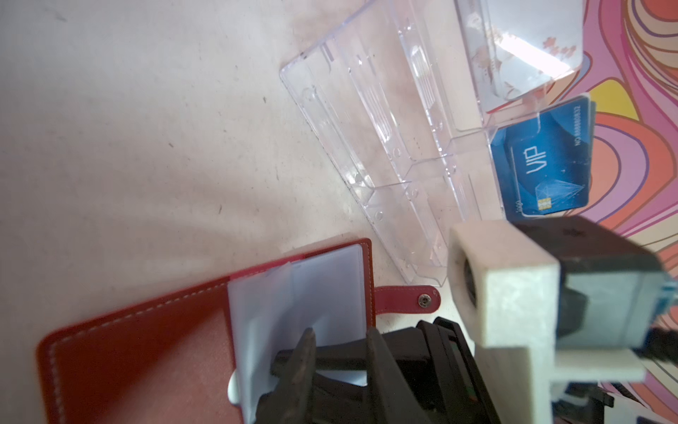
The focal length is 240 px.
Prompt: If this photo were rotated 90 degrees counterclockwise, would the blue credit card @ [540, 149] be above or below the red wallet?
Response: above

Prompt: Relative to the red wallet, is steering to the right a move toward or away from it?
Response: away from

Prompt: Which way should the gripper move sideways to back away from the blue credit card @ [540, 149], left or right, from the camera's view?
Response: left

Prompt: If the image were displayed upside down on a monitor, which of the blue credit card @ [540, 149] or the red wallet would a viewer see further up the screen?
Response: the red wallet

